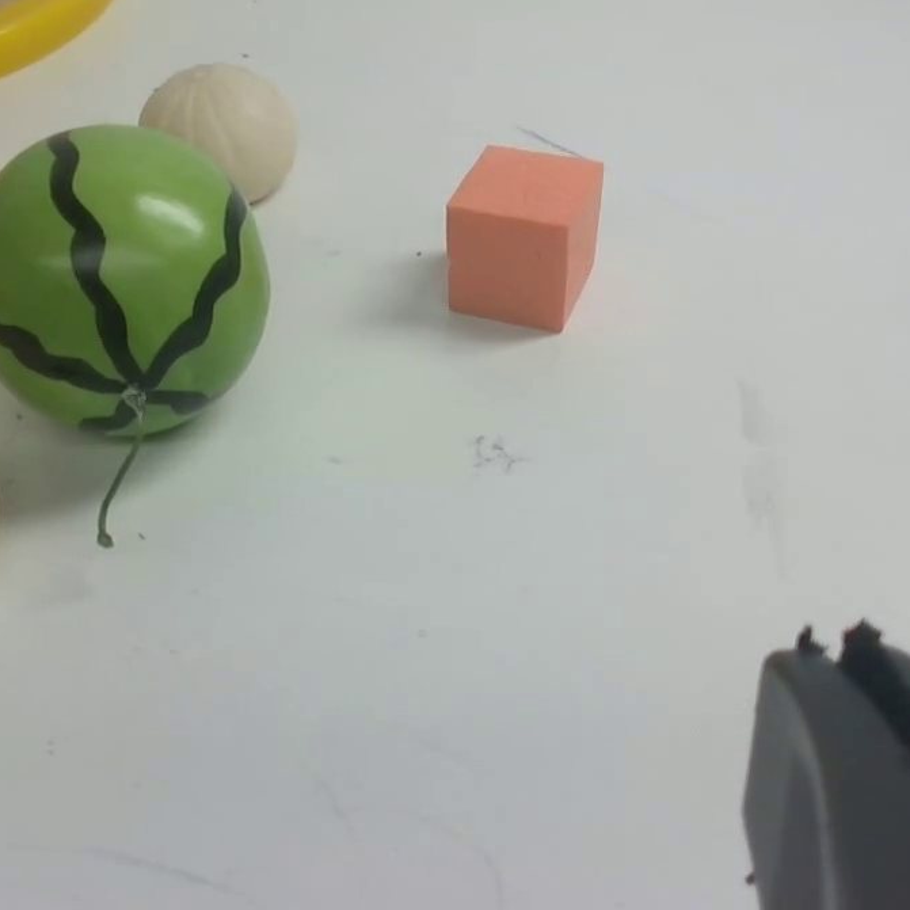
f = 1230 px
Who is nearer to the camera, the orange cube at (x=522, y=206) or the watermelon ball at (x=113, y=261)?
watermelon ball

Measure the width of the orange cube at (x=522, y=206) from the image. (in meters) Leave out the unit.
0.044

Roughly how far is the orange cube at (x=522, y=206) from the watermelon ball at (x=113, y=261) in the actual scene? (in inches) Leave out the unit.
4.5

